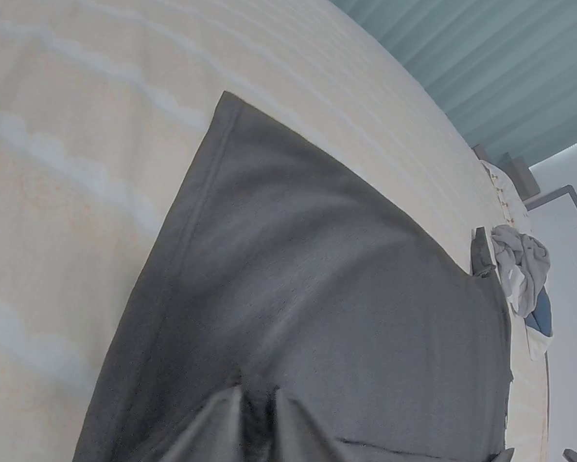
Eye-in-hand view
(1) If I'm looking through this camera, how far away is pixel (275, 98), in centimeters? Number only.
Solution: 21.9
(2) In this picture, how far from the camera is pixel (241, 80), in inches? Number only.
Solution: 8.0
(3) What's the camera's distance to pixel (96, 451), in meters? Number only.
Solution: 0.052
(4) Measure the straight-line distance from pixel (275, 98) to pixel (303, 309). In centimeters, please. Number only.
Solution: 18.5
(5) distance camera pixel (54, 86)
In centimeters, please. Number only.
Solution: 10.2
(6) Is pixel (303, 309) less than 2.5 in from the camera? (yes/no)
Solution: no
